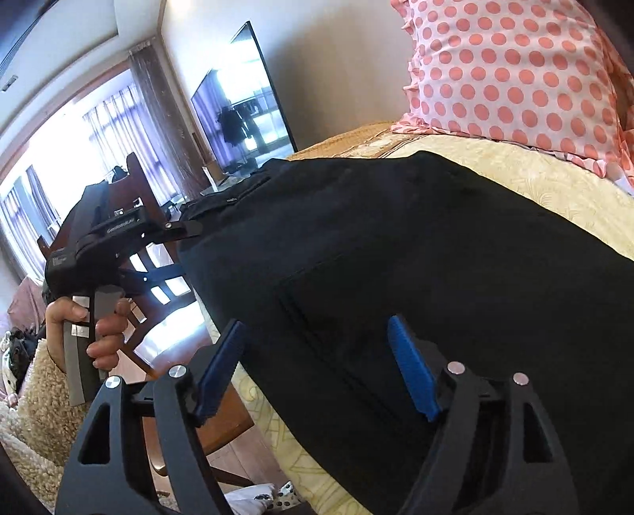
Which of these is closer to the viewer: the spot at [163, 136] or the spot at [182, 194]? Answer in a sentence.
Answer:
Of the two, the spot at [163, 136] and the spot at [182, 194], the one nearest the camera is the spot at [163, 136].
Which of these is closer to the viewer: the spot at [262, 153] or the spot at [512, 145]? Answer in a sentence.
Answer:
Of the two, the spot at [262, 153] and the spot at [512, 145], the one nearest the camera is the spot at [512, 145].
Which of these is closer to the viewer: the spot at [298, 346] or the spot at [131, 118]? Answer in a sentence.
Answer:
Of the two, the spot at [298, 346] and the spot at [131, 118], the one nearest the camera is the spot at [298, 346].
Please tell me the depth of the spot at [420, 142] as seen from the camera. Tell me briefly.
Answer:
The spot at [420, 142] lies at roughly 35.2cm from the camera.
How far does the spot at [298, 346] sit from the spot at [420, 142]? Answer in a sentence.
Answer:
The spot at [420, 142] and the spot at [298, 346] sit about 38.0cm from each other.
